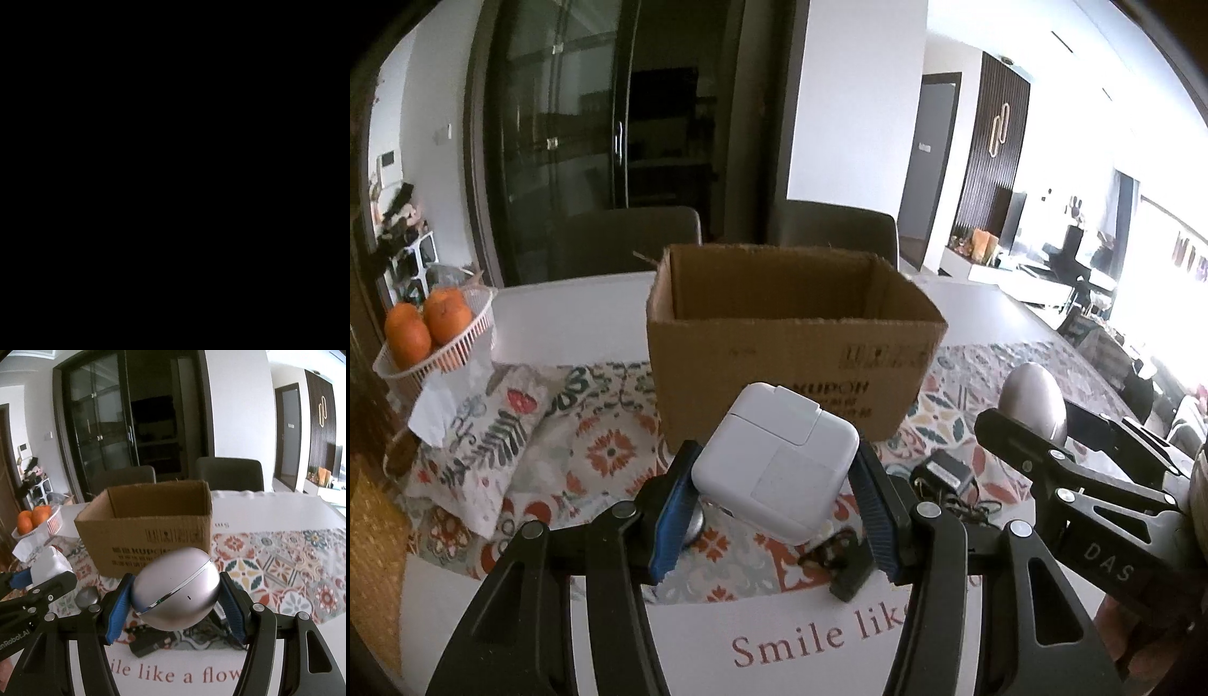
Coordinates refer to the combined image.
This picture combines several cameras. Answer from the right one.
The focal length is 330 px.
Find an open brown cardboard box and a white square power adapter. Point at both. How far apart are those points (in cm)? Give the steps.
Open brown cardboard box: at (794, 364), depth ≈ 23.9 cm
White square power adapter: at (776, 468), depth ≈ 9.5 cm
Difference across the image ≈ 3.3 cm
Depth difference = 23.9 - 9.5 = 14.4 cm
Distance = sqrt(difference across the image^2 + depth difference^2) = sqrt(3.3^2 + 14.4^2) = 14.8 cm
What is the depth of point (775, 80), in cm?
107.5
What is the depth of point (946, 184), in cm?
234.1
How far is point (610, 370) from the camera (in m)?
0.381
